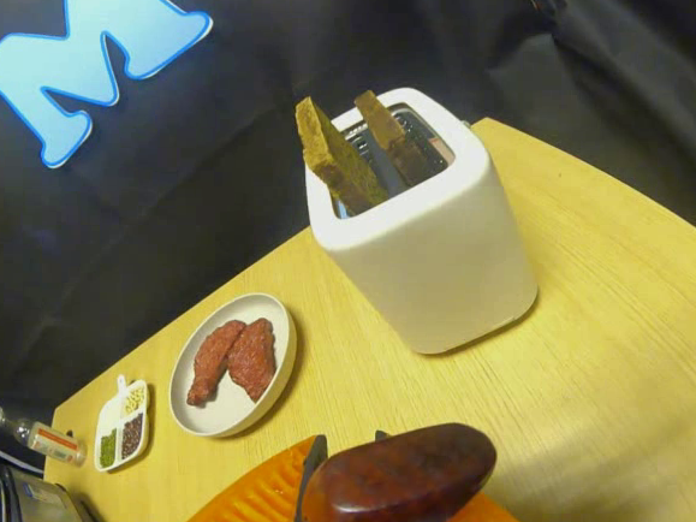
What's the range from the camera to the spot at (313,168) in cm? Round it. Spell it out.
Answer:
Twenty-one centimetres
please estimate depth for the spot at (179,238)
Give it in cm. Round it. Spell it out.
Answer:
Sixty-one centimetres
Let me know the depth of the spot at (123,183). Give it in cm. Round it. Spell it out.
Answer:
Fifty-three centimetres
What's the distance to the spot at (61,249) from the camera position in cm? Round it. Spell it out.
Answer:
Fifty-four centimetres
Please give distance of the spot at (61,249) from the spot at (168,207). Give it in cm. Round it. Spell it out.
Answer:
Twenty-three centimetres
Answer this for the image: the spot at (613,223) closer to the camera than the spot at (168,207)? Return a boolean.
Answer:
True
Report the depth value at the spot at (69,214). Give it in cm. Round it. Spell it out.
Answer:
Fifty-two centimetres
